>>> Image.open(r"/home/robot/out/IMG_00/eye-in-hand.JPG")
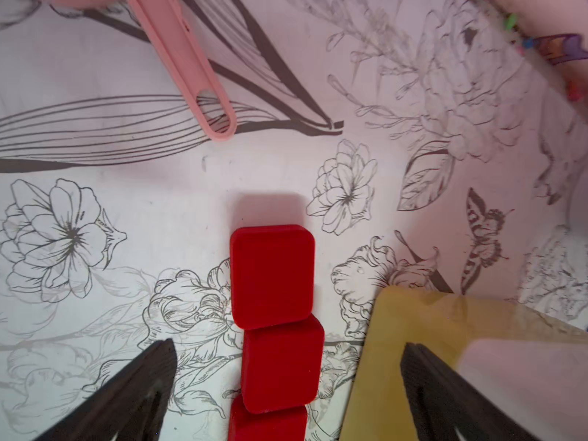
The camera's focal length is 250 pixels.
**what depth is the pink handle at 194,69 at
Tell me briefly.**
It's 0.136 m away.

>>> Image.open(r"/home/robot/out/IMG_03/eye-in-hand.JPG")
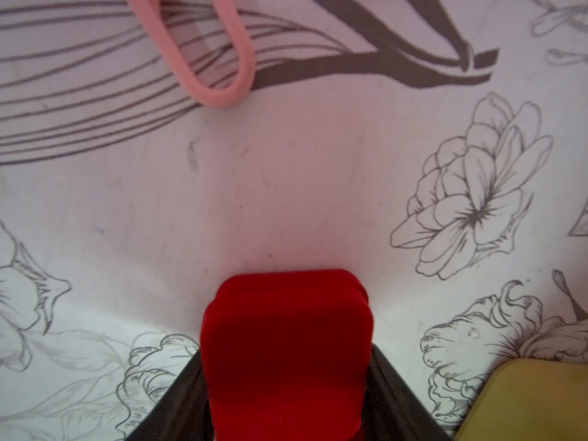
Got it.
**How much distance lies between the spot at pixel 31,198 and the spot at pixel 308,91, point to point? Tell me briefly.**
0.085 m

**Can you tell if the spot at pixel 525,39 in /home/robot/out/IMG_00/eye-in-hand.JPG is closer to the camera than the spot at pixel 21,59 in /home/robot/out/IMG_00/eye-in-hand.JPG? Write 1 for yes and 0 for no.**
0

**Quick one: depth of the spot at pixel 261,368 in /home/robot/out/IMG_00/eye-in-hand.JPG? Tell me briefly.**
Roughly 0.163 m from the viewpoint.

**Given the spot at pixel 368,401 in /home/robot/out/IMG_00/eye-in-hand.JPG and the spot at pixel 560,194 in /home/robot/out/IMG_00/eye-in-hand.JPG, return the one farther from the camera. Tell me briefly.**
The more distant is the spot at pixel 560,194 in /home/robot/out/IMG_00/eye-in-hand.JPG.

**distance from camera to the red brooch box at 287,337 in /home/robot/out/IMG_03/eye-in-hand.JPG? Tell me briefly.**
The depth is 0.072 m.

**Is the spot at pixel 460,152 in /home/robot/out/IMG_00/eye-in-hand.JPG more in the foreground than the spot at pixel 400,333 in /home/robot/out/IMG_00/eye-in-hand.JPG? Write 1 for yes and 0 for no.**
0

